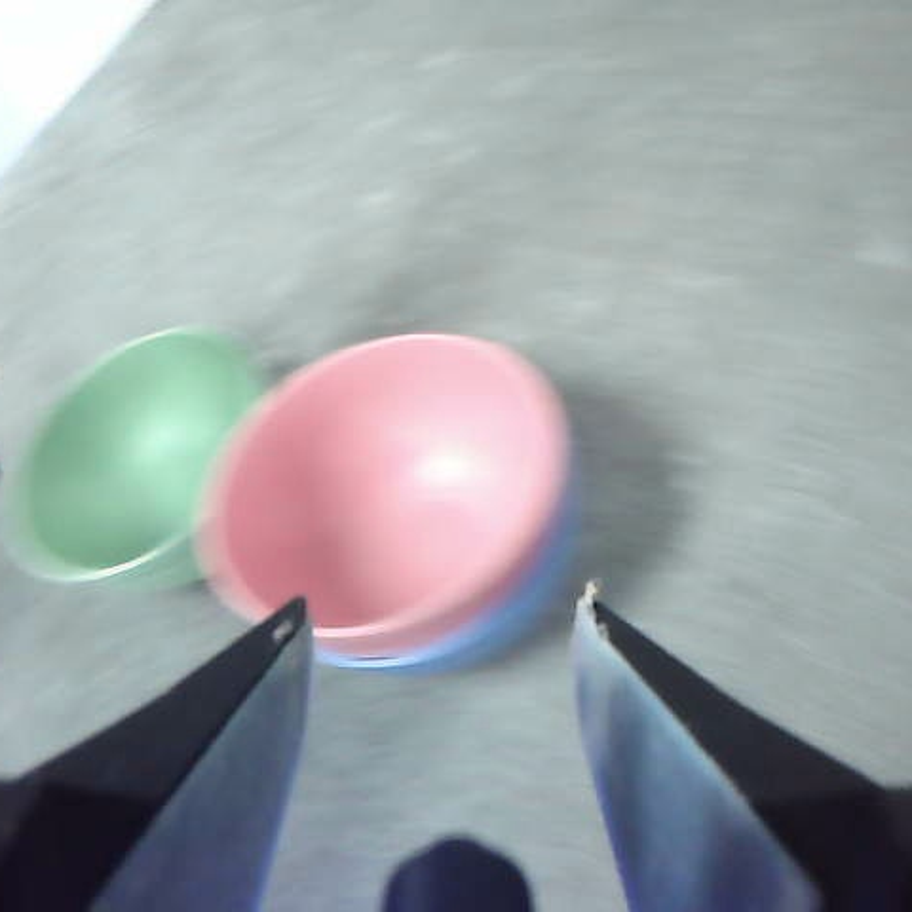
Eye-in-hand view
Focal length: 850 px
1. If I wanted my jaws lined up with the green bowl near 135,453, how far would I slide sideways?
Left by 179 millimeters.
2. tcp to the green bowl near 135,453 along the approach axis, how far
352 millimeters.
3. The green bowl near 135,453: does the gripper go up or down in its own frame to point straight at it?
Down.
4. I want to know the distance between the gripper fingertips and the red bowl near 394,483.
282 millimeters.
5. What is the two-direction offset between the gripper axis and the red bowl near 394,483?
Left by 24 millimeters; down by 91 millimeters.
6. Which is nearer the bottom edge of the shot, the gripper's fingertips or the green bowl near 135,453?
The gripper's fingertips.
